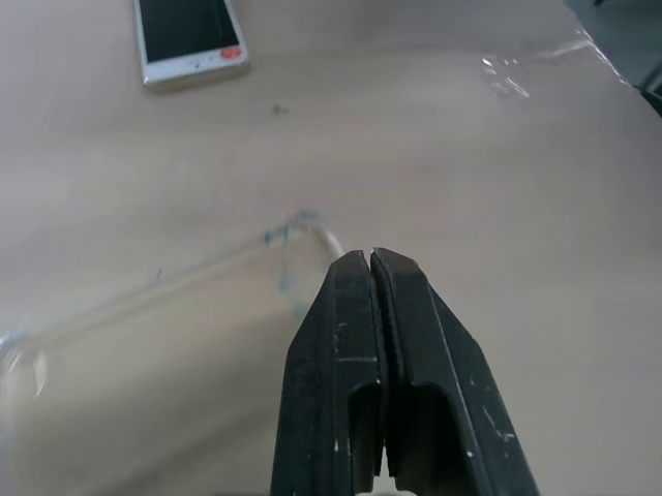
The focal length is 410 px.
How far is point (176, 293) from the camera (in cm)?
13.7
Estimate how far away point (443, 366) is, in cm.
6.1
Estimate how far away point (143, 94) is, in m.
0.195
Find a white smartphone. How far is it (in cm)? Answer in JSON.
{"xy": [191, 43], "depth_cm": 21.2}
